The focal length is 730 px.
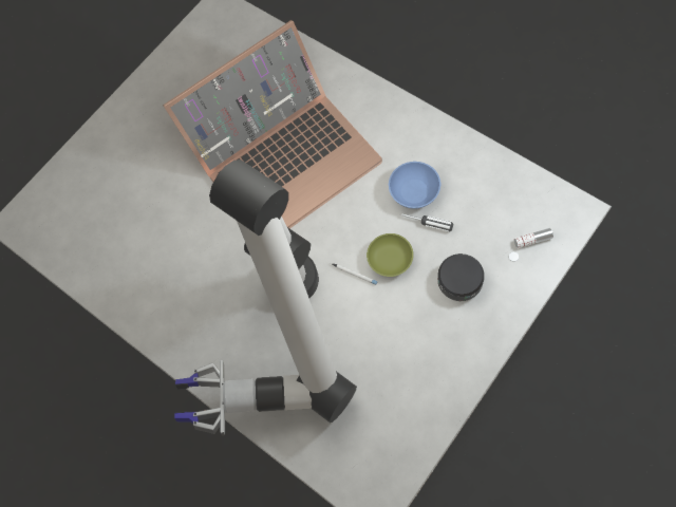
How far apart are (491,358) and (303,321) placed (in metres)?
0.38

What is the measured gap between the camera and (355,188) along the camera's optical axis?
146.8cm

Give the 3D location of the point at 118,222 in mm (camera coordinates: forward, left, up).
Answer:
(1491, 449, 64)

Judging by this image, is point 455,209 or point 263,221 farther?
point 455,209

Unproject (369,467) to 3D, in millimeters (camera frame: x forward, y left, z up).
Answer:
(1264, -54, -372)

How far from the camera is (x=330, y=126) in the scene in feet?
4.97

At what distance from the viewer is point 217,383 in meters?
1.27

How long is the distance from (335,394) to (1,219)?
0.82 m

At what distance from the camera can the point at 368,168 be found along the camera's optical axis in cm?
146.9

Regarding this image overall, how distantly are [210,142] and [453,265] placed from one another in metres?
0.54

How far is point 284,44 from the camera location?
1.43 metres

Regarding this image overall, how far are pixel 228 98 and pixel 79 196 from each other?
1.267 ft

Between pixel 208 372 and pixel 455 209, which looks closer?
pixel 208 372

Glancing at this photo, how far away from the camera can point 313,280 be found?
1.37 m

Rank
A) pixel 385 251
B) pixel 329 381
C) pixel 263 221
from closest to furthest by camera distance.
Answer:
1. pixel 263 221
2. pixel 329 381
3. pixel 385 251

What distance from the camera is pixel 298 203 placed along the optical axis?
1455 mm

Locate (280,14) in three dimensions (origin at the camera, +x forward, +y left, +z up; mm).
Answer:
(2414, 191, 794)

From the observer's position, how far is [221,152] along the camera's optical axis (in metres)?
1.48

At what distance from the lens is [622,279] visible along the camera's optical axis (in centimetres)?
196.8

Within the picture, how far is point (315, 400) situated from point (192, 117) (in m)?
0.59

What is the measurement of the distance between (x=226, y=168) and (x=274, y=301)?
22.8 cm

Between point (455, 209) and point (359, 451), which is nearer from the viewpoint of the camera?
point (359, 451)

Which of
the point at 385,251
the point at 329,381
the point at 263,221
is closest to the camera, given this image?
the point at 263,221
